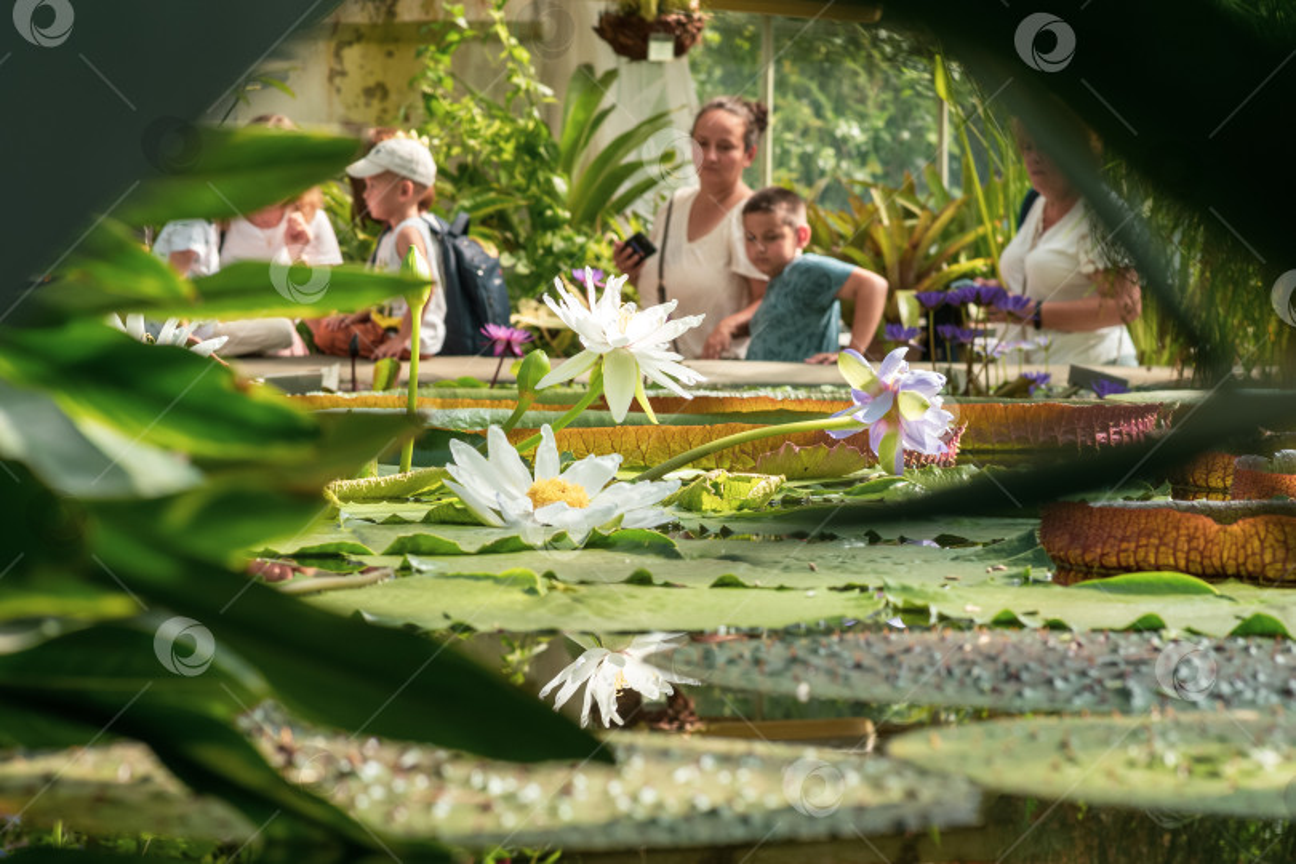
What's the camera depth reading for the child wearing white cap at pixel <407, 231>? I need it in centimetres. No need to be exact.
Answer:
494 centimetres
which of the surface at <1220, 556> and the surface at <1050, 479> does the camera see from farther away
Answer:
The surface at <1220, 556>
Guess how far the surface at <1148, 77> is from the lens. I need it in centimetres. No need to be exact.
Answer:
201 centimetres
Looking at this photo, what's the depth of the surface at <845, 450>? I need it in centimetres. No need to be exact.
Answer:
288 centimetres
